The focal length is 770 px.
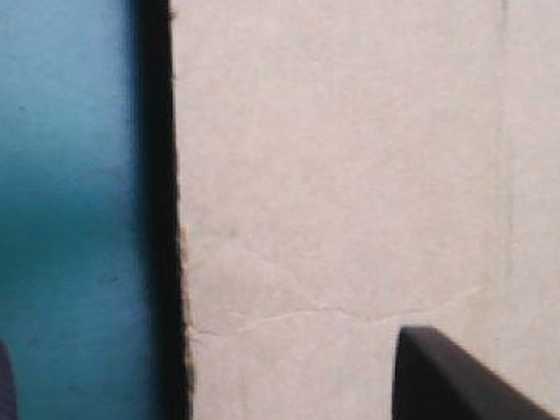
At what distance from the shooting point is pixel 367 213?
217mm

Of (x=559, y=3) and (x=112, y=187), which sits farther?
(x=559, y=3)

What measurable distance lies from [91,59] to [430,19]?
99 millimetres

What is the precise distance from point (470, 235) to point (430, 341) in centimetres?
13.0

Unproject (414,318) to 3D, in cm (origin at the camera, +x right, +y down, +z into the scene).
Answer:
(3.9, 3.1, 23.1)

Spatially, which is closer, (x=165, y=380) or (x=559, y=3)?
(x=165, y=380)

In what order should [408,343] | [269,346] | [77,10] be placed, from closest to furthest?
[408,343] < [77,10] < [269,346]

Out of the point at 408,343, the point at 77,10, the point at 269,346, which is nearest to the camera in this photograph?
the point at 408,343

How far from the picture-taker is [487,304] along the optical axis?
0.808ft

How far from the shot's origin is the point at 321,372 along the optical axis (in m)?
0.22

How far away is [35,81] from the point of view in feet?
0.53

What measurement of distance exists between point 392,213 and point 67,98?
0.10 m

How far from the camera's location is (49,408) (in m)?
0.17

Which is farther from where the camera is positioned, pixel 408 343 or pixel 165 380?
pixel 165 380

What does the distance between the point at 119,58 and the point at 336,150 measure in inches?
2.60

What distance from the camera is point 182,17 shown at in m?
0.17

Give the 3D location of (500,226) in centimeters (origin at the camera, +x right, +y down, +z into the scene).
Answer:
(6.6, 0.5, 24.3)

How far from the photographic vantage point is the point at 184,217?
0.18 m

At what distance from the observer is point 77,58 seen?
164 millimetres

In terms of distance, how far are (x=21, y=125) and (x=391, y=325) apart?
0.393 ft

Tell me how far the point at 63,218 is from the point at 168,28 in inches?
1.94

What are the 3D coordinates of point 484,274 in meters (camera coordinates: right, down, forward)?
(0.061, 0.019, 0.244)

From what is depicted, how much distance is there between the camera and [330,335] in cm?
21.7
